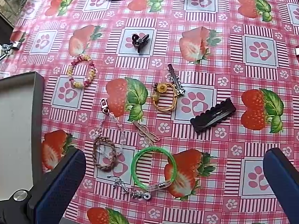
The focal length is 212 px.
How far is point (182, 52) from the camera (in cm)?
41.4
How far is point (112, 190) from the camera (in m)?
0.333
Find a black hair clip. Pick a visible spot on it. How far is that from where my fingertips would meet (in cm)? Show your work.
Where the fingertips would meet: pixel (175, 150), depth ~ 12.9 cm
Black hair clip: pixel (212, 114), depth ~ 36.5 cm
Forward = object depth - fingertip depth = 36.5 - 12.9 = 23.6 cm
Right of the fingertips ~ 6.6 cm
Down from the fingertips ~ 0.4 cm
Distance = sqrt(forward**2 + right**2 + down**2) = sqrt(23.6**2 + 6.6**2 + 0.4**2) = 24.5 cm
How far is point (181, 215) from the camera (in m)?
0.314
